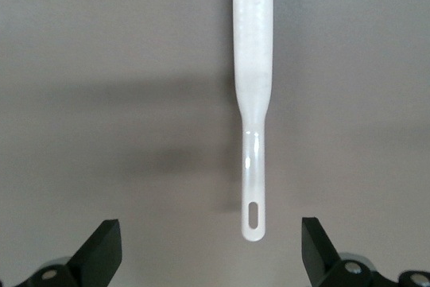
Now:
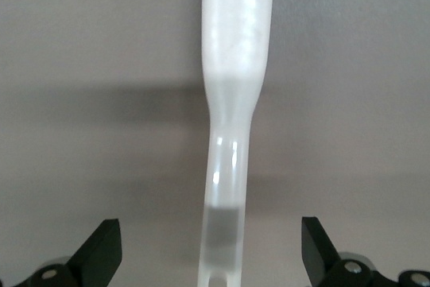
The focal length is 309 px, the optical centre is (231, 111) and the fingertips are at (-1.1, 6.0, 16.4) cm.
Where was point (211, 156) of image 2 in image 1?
[244, 145]
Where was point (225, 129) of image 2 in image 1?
[250, 126]
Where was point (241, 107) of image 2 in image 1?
[259, 109]
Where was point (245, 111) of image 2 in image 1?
[262, 112]
